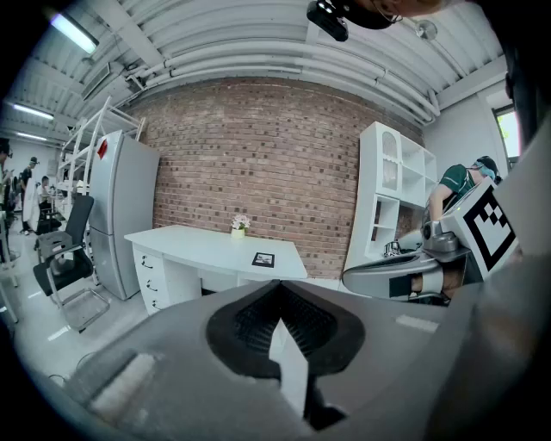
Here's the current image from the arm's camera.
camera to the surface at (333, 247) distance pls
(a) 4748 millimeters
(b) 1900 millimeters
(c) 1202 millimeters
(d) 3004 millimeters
c
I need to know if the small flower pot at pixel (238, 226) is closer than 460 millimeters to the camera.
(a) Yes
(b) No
b
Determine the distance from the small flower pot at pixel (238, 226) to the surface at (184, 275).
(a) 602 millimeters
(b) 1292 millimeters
a
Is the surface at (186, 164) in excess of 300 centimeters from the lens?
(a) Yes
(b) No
b
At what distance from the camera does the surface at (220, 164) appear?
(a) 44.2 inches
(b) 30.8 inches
a
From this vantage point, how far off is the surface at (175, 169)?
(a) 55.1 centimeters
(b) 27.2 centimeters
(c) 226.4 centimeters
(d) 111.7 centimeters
d
